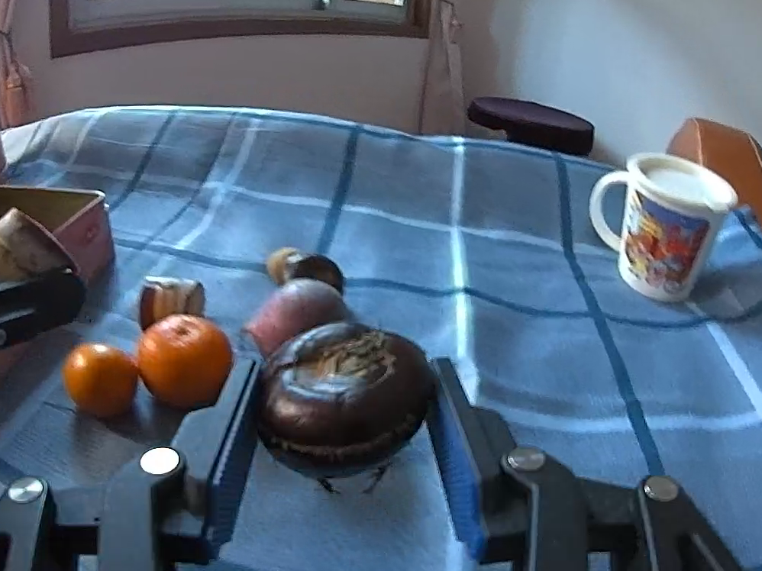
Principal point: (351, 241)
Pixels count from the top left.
Question: Report x, y, z in cm for the mug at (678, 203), relative to the camera, with axes x right, y down, z forward.
Answer: (24.5, -3.5, 27.1)

